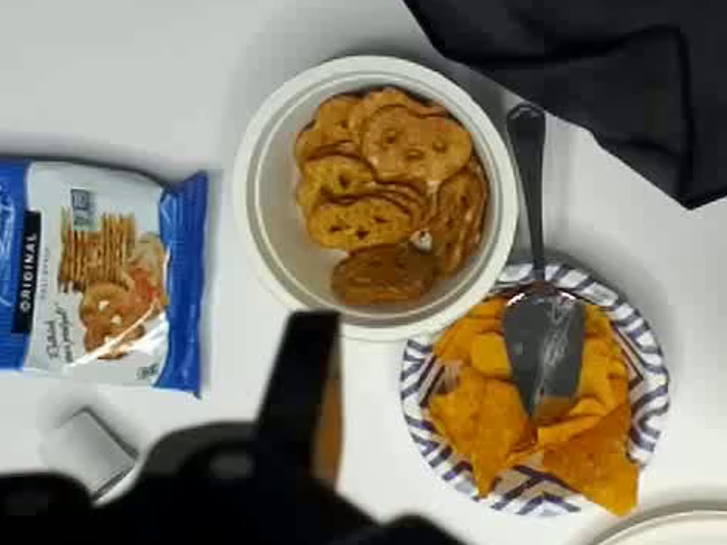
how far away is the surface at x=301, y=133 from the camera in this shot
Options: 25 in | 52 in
25 in
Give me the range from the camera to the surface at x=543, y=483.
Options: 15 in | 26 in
26 in
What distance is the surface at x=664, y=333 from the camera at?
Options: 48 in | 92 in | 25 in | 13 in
25 in
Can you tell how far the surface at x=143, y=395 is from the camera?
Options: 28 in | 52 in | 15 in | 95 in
28 in
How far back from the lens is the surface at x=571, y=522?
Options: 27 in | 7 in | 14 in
27 in
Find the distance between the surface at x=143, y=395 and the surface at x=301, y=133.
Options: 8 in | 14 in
8 in
